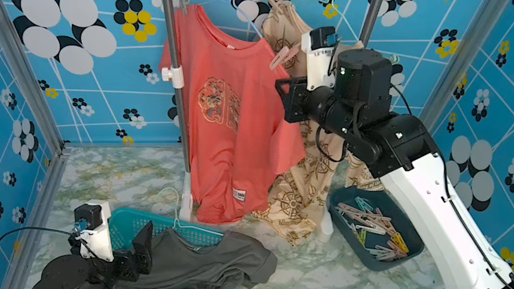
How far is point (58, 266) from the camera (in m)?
0.471
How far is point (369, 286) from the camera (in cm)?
92.5
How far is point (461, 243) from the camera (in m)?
0.445
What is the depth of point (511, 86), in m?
0.861
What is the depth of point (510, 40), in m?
0.870
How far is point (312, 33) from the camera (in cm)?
57.4
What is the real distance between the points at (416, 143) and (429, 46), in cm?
68.3
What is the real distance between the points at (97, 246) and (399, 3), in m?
0.901
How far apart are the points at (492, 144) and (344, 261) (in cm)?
46.8
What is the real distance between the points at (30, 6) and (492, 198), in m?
1.237
